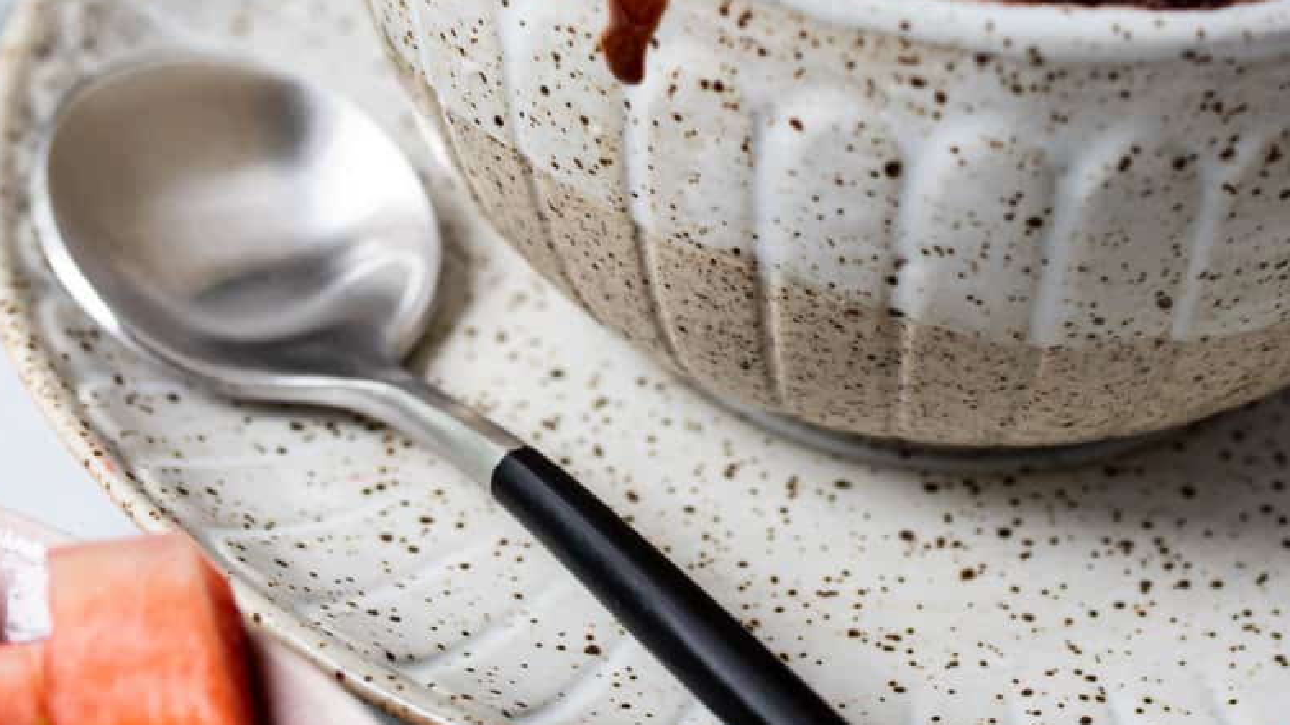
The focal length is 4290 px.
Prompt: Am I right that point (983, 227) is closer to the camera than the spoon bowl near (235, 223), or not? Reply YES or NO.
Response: YES

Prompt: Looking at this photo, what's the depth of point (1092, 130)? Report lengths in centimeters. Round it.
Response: 29 centimeters

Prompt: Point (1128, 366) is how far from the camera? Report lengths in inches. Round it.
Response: 12 inches

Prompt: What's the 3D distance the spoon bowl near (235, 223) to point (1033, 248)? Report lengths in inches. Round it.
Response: 3 inches

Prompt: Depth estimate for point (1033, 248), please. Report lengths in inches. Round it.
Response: 12 inches

